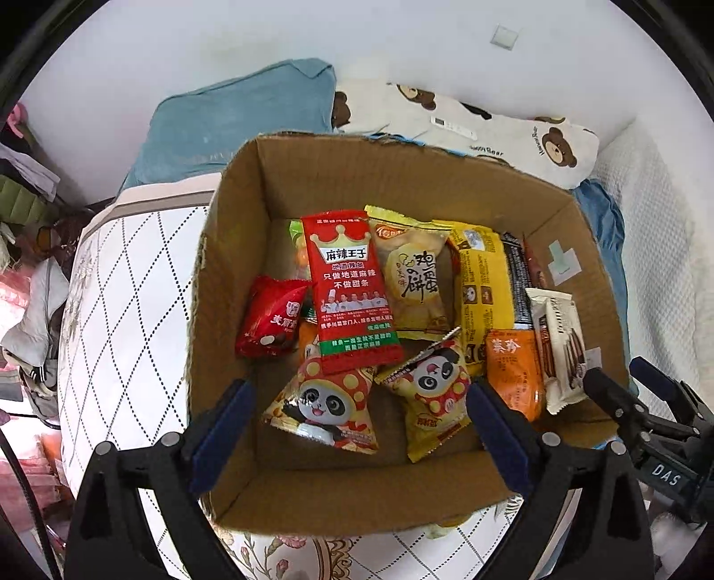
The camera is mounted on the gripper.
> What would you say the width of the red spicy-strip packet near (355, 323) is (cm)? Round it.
~5 cm
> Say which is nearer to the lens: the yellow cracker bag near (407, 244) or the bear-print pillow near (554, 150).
The yellow cracker bag
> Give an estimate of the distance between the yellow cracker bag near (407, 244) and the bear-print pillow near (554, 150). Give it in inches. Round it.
~35 in
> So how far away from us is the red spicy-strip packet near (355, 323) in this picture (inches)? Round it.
~8 in
